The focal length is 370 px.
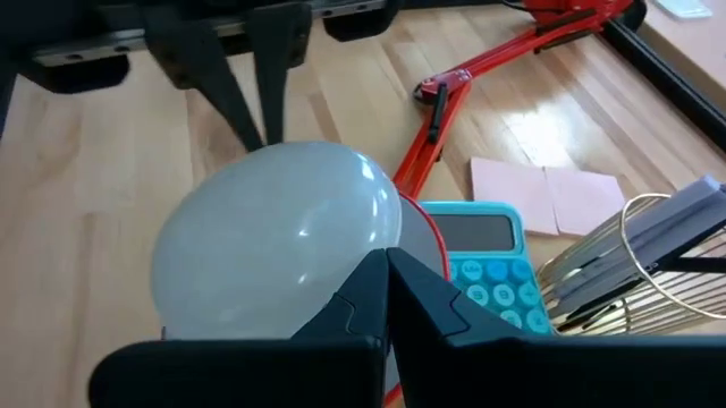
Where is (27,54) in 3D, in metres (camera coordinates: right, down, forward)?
(-0.144, -0.064, 0.157)

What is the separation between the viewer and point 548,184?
1.194ft

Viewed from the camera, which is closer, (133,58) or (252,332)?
(252,332)

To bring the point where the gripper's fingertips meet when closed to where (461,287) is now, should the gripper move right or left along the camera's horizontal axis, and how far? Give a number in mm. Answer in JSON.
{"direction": "right", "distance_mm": 61}

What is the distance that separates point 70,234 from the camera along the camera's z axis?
0.931 feet

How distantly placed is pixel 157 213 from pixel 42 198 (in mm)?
92

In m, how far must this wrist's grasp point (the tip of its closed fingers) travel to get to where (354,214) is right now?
0.032

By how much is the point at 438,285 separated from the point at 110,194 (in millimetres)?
321

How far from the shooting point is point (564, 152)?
0.396 meters

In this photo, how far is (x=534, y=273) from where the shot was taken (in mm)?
314

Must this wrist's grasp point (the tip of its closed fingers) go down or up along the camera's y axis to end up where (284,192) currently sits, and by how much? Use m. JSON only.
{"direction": "up", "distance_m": 0.023}

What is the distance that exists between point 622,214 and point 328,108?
10.95 inches

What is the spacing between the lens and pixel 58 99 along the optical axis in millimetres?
355

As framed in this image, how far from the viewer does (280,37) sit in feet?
0.568

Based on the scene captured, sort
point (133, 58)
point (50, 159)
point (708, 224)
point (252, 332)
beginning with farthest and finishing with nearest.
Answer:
point (133, 58) > point (50, 159) > point (708, 224) > point (252, 332)

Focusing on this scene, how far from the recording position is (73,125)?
340mm

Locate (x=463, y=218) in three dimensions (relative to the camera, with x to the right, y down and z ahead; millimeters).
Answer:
(83, 11, 306)

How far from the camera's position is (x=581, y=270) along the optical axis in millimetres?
275

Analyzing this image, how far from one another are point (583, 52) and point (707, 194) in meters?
0.370

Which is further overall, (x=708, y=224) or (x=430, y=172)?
(x=430, y=172)

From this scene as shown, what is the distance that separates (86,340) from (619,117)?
567 mm

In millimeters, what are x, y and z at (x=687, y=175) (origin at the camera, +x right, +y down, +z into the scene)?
(355, -32, 400)

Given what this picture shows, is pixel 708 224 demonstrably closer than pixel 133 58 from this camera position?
Yes

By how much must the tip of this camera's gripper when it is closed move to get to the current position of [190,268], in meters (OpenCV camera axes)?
(-0.071, 0.004, 0.020)

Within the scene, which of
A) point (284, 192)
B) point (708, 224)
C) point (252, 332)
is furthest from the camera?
point (708, 224)

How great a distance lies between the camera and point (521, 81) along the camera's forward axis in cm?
45.7

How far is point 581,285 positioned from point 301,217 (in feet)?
0.782
